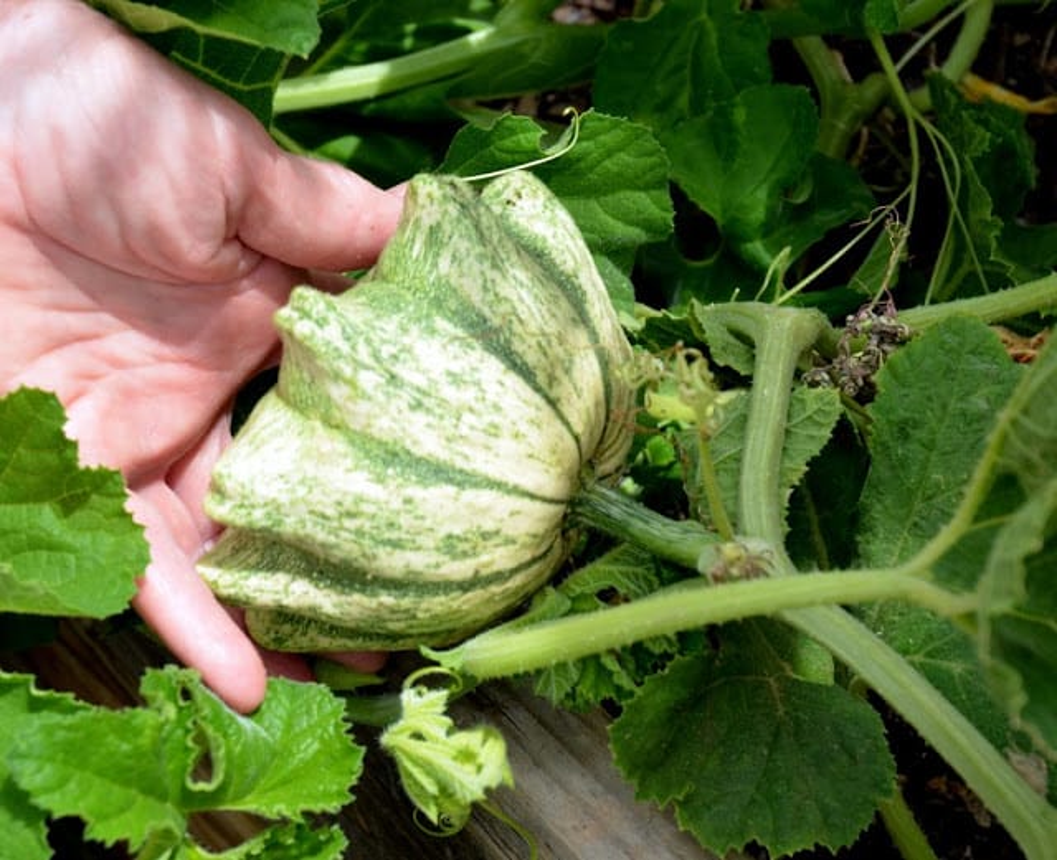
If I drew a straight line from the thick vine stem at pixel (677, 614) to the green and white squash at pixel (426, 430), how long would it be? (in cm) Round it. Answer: About 8cm.
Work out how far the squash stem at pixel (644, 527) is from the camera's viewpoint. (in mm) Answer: About 515mm.
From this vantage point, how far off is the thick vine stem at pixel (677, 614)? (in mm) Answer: About 460mm.
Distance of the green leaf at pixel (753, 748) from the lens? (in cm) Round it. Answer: About 50cm.
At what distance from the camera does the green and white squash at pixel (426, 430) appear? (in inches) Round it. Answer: About 19in.
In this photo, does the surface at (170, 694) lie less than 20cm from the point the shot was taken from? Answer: No.
